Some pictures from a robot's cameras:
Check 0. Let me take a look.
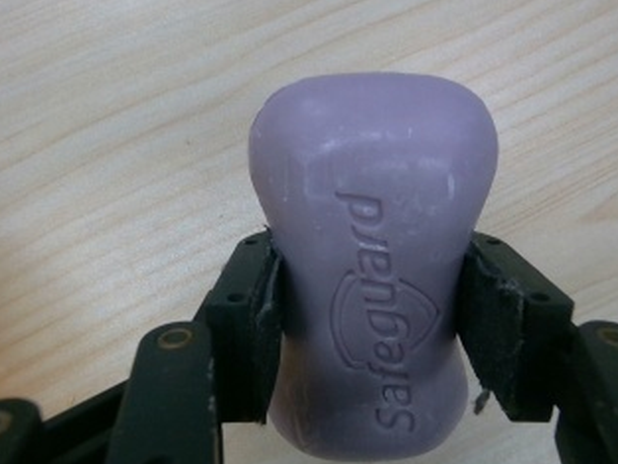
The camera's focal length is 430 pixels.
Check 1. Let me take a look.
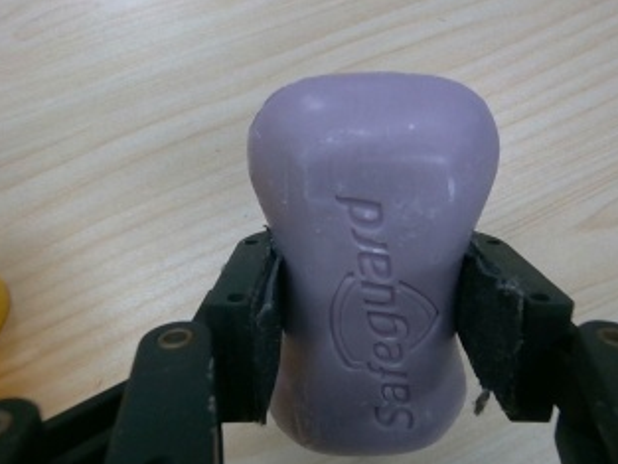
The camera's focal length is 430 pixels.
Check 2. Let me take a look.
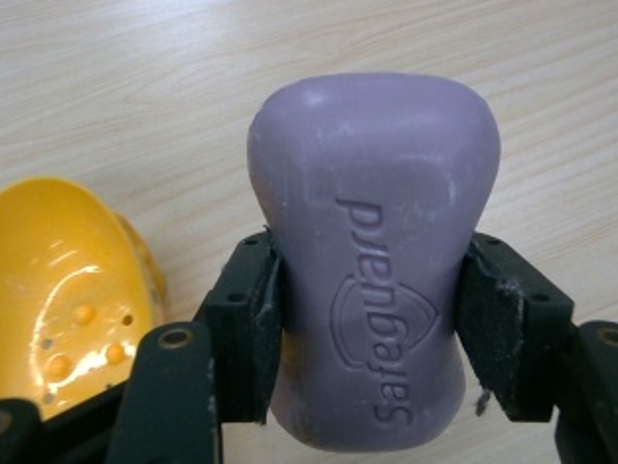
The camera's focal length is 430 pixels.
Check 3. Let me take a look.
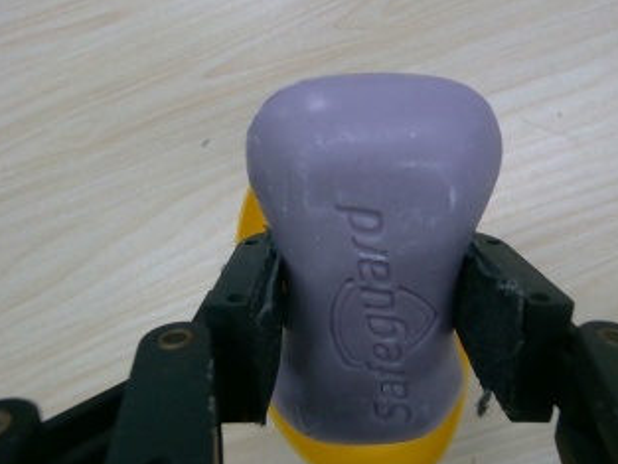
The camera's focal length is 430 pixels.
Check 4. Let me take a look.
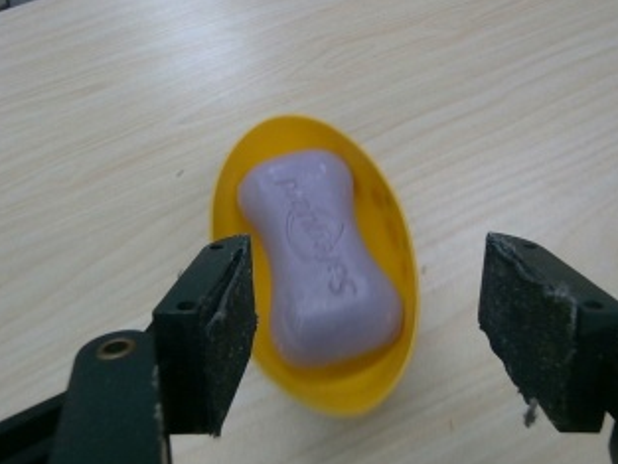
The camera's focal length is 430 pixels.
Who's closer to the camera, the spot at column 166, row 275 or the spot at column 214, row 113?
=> The spot at column 166, row 275.
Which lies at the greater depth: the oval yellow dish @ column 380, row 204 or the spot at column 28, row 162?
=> The spot at column 28, row 162.
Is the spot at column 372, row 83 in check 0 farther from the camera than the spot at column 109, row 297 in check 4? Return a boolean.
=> False
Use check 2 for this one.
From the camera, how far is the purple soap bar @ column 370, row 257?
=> 8.1 centimetres.
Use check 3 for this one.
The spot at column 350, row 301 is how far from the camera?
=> 8.5 centimetres.
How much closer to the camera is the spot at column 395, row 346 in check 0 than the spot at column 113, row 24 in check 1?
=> 10.4 centimetres.
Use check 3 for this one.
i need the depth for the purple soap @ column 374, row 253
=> 8.1 centimetres.
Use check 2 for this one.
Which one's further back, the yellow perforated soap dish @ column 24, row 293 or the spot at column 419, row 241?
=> The yellow perforated soap dish @ column 24, row 293.
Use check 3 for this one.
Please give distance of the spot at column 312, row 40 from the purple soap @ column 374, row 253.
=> 17.5 centimetres.
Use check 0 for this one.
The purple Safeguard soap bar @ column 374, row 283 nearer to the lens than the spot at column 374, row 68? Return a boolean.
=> True
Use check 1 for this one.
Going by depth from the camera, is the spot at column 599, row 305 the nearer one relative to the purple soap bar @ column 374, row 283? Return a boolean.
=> False
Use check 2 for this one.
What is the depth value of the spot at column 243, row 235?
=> 21.0 centimetres.
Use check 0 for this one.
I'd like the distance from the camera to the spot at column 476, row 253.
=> 8.8 centimetres.
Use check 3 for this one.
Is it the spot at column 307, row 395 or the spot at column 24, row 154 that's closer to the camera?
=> The spot at column 307, row 395.
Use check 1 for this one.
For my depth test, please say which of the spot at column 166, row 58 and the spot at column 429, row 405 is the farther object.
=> The spot at column 166, row 58.
